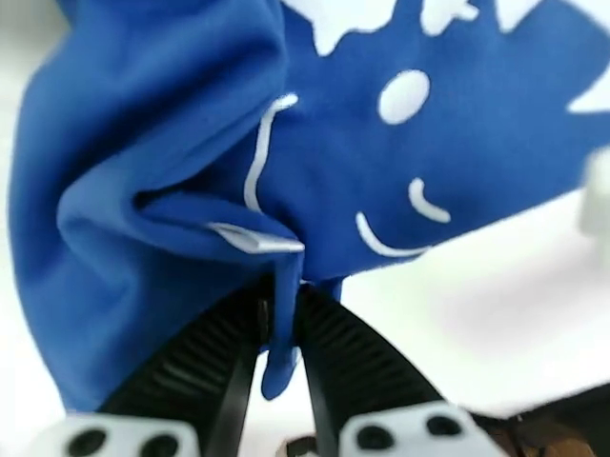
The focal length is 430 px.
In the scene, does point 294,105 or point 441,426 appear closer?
point 441,426

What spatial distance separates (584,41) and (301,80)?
0.070m

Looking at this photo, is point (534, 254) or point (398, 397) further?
point (534, 254)

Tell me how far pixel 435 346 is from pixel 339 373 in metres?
0.099

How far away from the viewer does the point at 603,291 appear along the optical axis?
0.164 meters

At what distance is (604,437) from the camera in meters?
0.210

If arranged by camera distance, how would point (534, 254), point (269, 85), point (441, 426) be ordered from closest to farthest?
point (441, 426) < point (269, 85) < point (534, 254)

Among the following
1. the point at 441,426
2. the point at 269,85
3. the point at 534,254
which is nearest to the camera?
the point at 441,426

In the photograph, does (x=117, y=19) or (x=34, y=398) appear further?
(x=34, y=398)

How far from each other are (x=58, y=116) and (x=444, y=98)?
95 millimetres

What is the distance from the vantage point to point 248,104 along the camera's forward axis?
10.7 cm

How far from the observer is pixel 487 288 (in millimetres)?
160

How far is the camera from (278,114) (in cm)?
11.5

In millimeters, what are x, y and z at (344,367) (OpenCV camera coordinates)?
(9, 31, 95)

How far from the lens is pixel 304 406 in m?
0.200

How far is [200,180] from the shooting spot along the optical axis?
122 mm

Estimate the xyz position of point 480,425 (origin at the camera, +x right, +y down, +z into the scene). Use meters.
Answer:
(0.090, 0.101, 0.222)

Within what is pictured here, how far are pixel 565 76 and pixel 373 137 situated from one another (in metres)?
0.050

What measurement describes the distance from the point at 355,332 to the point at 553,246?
0.087 metres

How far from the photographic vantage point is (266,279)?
0.131 metres

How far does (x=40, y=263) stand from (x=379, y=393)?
0.333 feet

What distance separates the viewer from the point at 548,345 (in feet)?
0.599

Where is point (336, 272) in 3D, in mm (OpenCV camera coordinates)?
(10, 14, 139)
